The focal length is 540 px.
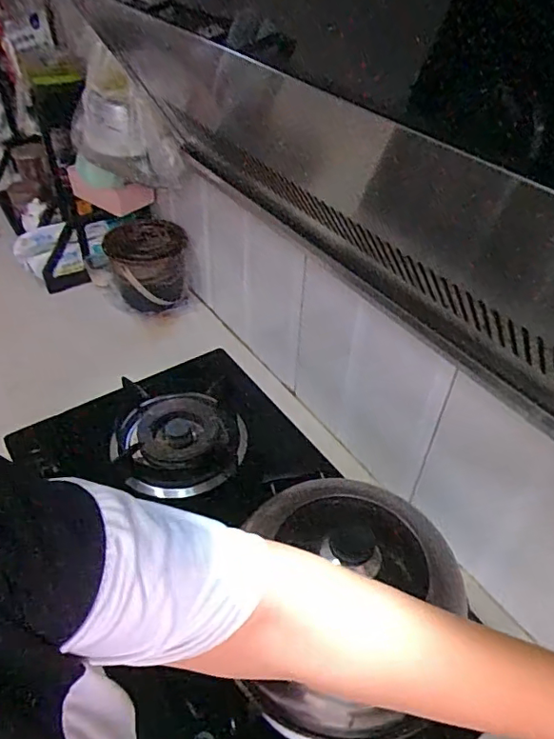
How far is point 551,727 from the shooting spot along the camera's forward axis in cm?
30.1

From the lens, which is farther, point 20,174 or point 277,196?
point 20,174

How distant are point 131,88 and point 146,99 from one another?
0.095 ft

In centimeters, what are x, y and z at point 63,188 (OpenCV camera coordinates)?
(-48.7, -41.3, 123.9)

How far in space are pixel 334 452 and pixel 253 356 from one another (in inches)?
9.95

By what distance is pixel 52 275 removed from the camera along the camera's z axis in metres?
1.19

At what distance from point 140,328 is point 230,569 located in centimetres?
87.2

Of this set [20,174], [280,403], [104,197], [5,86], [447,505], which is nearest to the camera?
[447,505]

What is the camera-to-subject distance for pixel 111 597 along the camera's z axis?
0.874ft

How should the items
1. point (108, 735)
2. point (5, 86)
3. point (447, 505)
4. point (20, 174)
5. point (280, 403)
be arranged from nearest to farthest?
point (108, 735) < point (447, 505) < point (280, 403) < point (5, 86) < point (20, 174)

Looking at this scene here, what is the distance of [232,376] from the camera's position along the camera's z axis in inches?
39.83

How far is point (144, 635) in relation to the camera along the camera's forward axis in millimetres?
278

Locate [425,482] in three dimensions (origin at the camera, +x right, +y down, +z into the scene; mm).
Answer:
(218, 165, 795)

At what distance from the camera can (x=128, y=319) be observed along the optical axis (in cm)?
112.4

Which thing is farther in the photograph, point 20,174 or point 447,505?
point 20,174

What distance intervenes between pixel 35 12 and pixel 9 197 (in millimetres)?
400

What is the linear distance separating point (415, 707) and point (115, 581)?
0.20 m

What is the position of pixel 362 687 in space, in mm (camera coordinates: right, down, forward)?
(52, 193, 330)

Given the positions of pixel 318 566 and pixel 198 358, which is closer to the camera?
pixel 318 566

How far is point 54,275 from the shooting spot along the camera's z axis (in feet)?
3.90

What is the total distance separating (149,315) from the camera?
1.12 metres

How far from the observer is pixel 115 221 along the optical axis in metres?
1.15

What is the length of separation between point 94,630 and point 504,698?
0.23m
